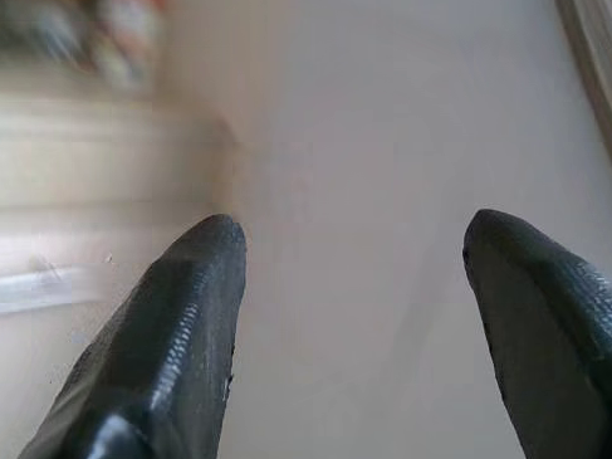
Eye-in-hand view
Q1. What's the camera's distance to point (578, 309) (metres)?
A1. about 0.064 m

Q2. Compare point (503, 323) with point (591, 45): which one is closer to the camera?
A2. point (503, 323)

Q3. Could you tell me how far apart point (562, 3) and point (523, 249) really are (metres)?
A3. about 0.268 m

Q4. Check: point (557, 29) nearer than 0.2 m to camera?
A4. no

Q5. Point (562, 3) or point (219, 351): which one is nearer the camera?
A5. point (219, 351)

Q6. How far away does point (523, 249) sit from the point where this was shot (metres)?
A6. about 0.079 m

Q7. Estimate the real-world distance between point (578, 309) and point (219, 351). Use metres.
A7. about 0.048 m

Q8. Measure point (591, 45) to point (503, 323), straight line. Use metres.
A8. about 0.254 m

